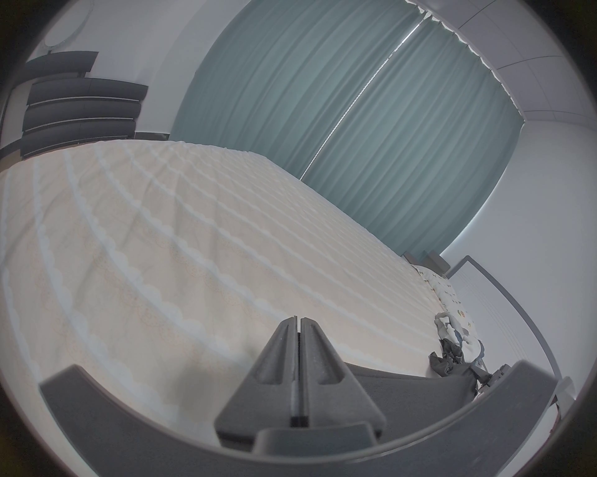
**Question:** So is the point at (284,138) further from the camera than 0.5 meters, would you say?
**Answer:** yes

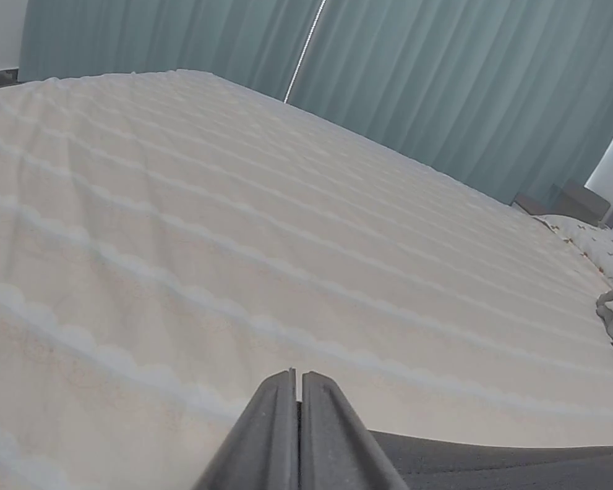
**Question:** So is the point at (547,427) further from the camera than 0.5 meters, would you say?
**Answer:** no

